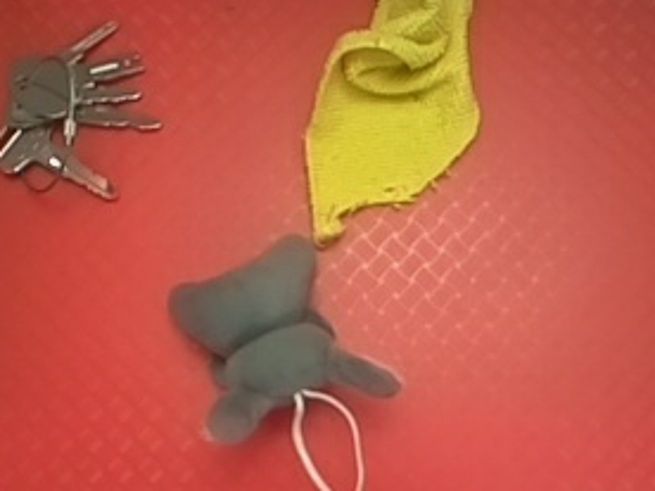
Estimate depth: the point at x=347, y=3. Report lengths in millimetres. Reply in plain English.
From where the picture was taken, the point at x=347, y=3 is about 316 millimetres away.
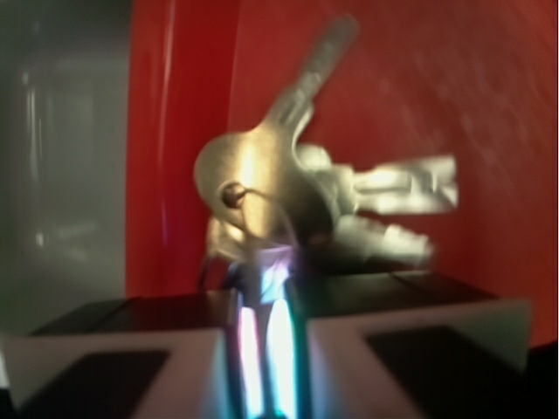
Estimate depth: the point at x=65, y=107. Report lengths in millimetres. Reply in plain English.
From where the picture was taken, the point at x=65, y=107 is about 134 millimetres away.
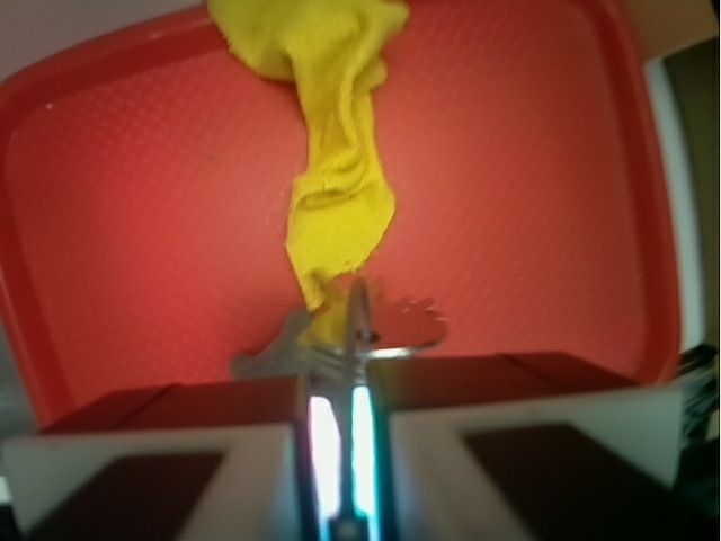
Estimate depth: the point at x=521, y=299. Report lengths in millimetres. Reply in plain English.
From where the picture was taken, the point at x=521, y=299 is about 216 millimetres away.
